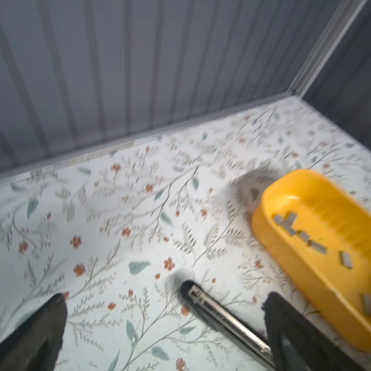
In this image, the yellow tray near x=266, y=225 sits on the gripper's right.
Projected onto the approach axis, the distance from the fingertips to the yellow tray near x=266, y=225 comes to 191 mm.
